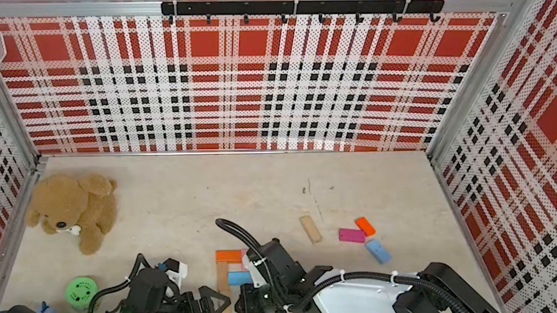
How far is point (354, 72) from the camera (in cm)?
107.7
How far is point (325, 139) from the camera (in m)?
1.259
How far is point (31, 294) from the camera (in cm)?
96.3
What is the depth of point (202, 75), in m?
1.079
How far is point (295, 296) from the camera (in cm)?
69.7
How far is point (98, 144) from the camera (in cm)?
125.6
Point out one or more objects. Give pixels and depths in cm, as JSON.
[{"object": "red-orange building block", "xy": [362, 222], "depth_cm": 107.9}, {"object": "magenta building block", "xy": [343, 233], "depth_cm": 105.3}, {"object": "brown teddy bear", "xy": [85, 207], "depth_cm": 95.7}, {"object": "wooden block", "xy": [314, 233], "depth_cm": 105.6}]
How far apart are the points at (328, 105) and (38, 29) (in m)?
0.752
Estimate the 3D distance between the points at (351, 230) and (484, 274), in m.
0.338
